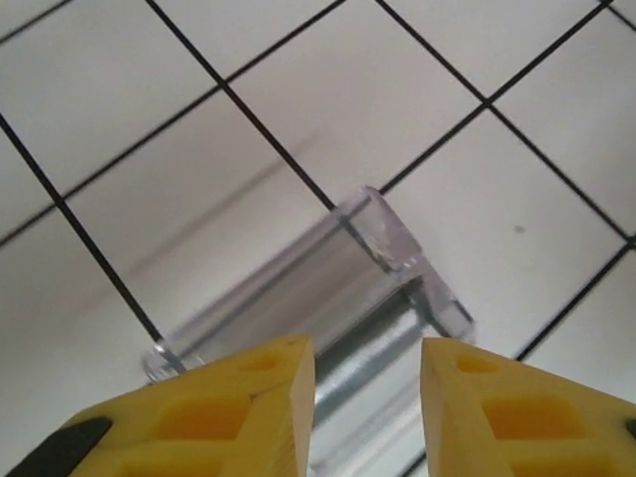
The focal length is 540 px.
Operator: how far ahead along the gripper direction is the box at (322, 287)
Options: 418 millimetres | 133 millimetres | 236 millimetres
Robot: 133 millimetres
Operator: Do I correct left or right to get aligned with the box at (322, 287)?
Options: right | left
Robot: left
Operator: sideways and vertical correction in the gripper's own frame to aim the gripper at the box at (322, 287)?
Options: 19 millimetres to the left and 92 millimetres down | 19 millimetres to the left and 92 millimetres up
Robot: 19 millimetres to the left and 92 millimetres down
